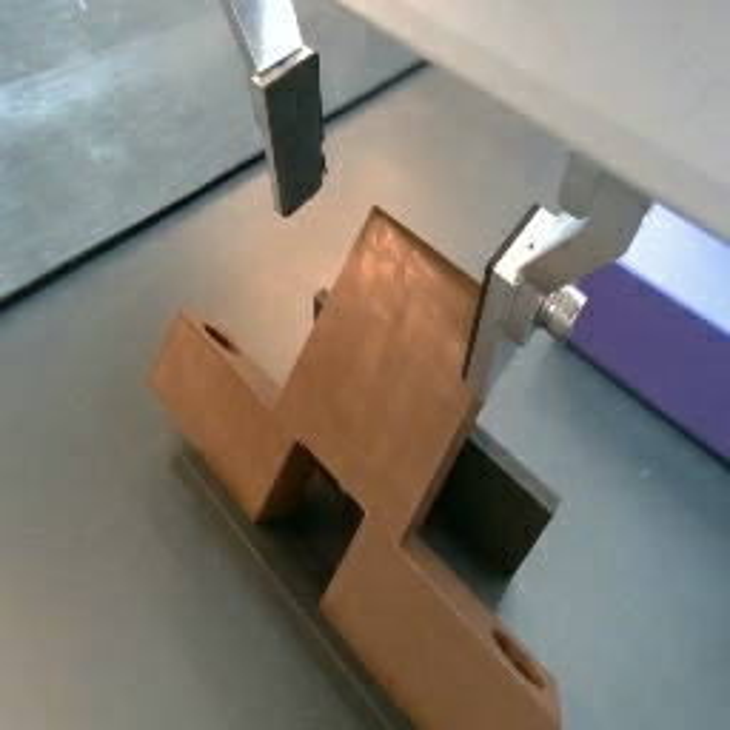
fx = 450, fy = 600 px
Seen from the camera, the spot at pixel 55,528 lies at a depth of 189 mm.
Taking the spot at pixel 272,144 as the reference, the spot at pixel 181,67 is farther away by 161 mm.
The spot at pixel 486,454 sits 169 mm from the camera.
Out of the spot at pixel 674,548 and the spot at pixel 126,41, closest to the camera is the spot at pixel 674,548.
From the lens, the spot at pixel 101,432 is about 214 mm away.
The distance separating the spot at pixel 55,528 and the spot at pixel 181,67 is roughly 238 mm.
